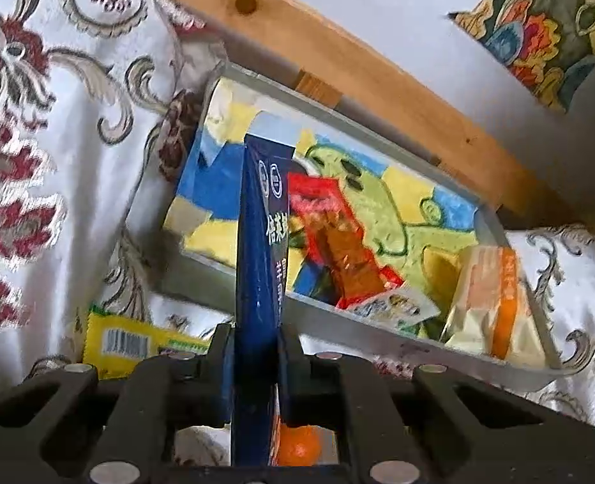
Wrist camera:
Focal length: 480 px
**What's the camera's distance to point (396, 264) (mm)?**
~405 mm

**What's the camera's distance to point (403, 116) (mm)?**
~488 mm

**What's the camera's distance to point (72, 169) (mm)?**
~211 mm

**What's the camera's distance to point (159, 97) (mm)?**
~294 mm

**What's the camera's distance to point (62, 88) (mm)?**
~219 mm

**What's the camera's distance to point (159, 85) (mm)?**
~297 mm

